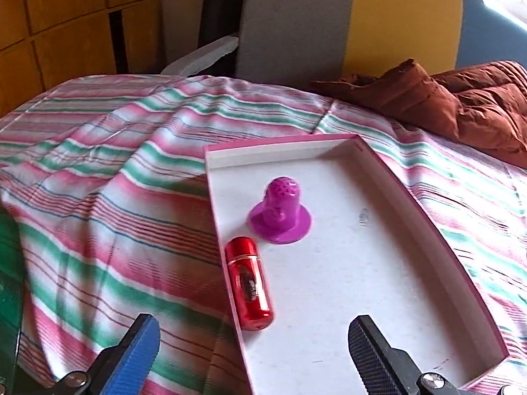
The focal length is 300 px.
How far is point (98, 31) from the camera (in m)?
0.814
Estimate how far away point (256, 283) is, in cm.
20.7
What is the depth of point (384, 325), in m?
0.206
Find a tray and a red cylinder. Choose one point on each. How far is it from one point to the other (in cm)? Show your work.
Tray: pixel (371, 255), depth ≈ 25.0 cm
Red cylinder: pixel (245, 273), depth ≈ 21.2 cm
Offset in the image plane ≈ 10.9 cm
Depth offset = 25.0 - 21.2 = 3.8 cm
Distance = sqrt(offset in the image plane^2 + depth offset^2) = sqrt(10.9^2 + 3.8^2) = 11.5 cm
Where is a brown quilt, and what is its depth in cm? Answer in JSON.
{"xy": [486, 106], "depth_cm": 42.7}
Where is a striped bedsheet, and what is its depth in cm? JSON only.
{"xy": [95, 166], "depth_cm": 35.0}
